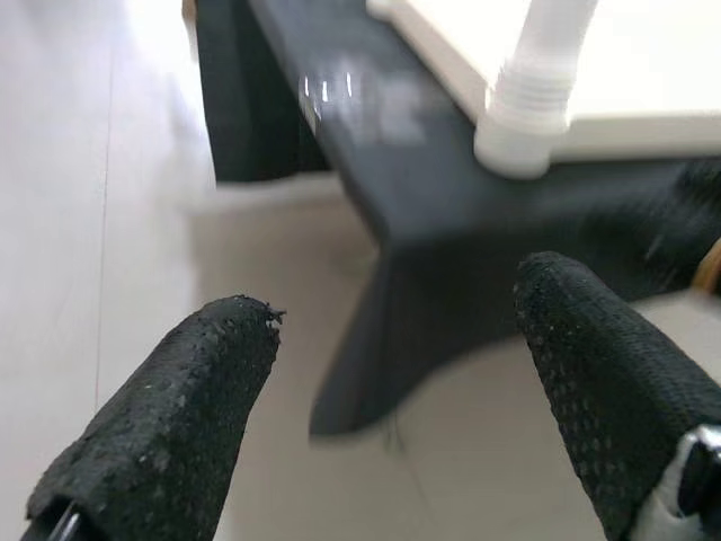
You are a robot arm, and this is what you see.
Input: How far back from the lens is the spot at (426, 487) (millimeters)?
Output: That's 829 mm.
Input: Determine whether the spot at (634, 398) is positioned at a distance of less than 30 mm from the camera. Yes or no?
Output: no
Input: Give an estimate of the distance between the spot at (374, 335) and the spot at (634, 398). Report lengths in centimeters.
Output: It comes to 20.9 cm.
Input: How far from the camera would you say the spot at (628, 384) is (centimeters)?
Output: 6.5 cm from the camera.
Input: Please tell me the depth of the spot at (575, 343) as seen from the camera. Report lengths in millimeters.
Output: Close to 78 mm.
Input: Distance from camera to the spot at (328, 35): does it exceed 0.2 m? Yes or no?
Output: yes
